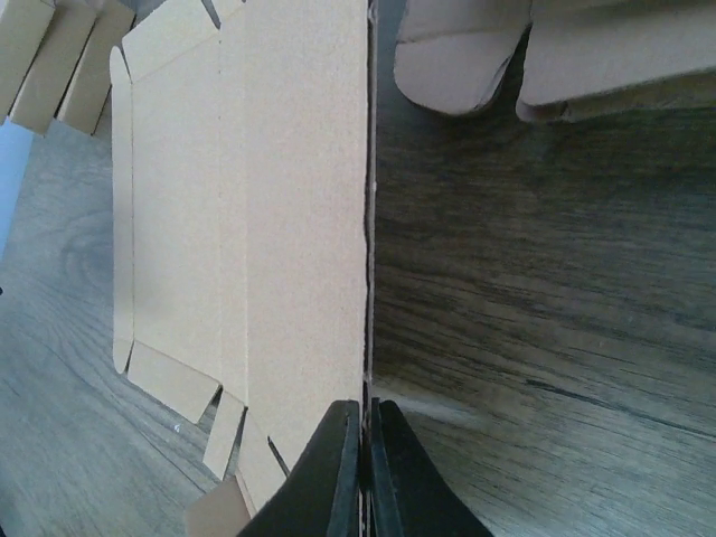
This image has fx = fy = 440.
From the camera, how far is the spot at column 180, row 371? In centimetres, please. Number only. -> 27.9
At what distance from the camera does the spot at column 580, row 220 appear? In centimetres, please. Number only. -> 15.7
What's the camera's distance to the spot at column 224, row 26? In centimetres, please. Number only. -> 22.4
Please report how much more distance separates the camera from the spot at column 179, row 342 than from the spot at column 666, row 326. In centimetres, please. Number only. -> 14.8
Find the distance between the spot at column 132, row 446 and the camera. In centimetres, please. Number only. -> 31.4
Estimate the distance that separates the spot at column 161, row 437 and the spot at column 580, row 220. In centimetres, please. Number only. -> 28.5
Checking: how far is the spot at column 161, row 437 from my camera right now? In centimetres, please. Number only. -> 29.3
